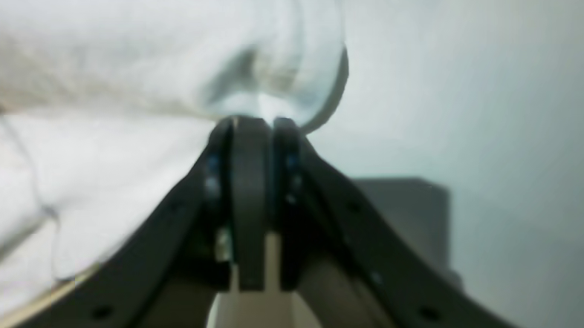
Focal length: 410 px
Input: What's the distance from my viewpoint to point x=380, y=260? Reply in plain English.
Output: From where the picture was taken, point x=380, y=260 is about 0.069 meters away.
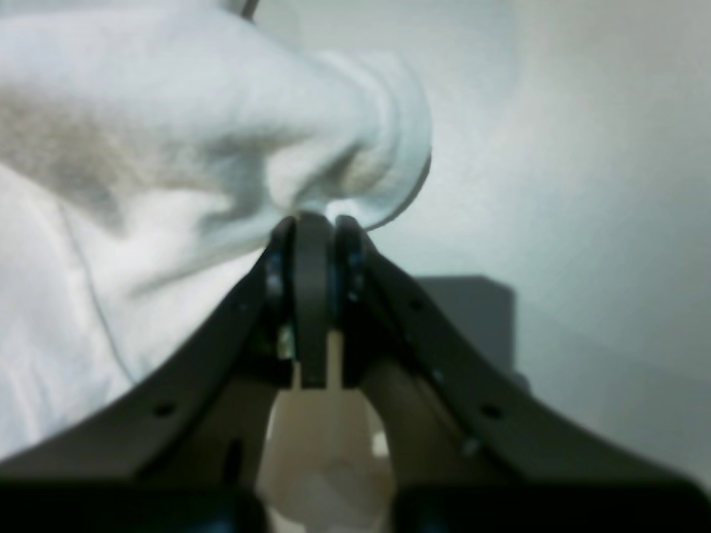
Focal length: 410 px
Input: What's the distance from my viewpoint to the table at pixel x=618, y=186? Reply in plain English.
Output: From where the picture was taken, the table at pixel x=618, y=186 is about 0.116 meters away.
